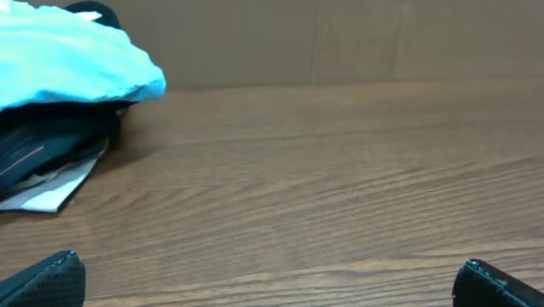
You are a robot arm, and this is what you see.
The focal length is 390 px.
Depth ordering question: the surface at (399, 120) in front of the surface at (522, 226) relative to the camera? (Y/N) N.
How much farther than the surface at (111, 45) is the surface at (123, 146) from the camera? 6.5 centimetres farther.
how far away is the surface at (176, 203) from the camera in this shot 37.9 centimetres or so.
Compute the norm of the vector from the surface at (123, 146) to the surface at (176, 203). Just about 12.7 centimetres.
